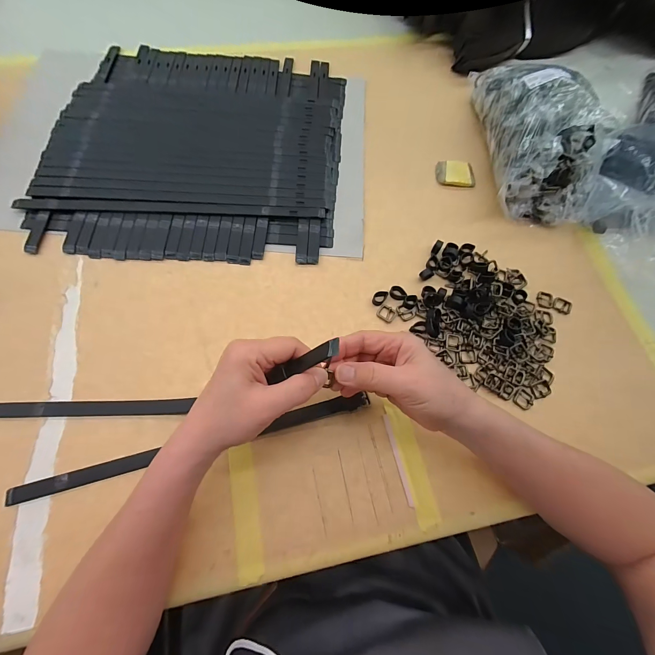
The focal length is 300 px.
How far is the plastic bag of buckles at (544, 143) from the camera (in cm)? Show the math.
Endpoints: (545, 64), (545, 226)
Actual size ≈ 23.6 cm
Apparent size = 226 - 64 = 162 px
Distance from the camera = focal length * actual size / apparent size = 300 * 23.6 / 162 = 43.7 cm
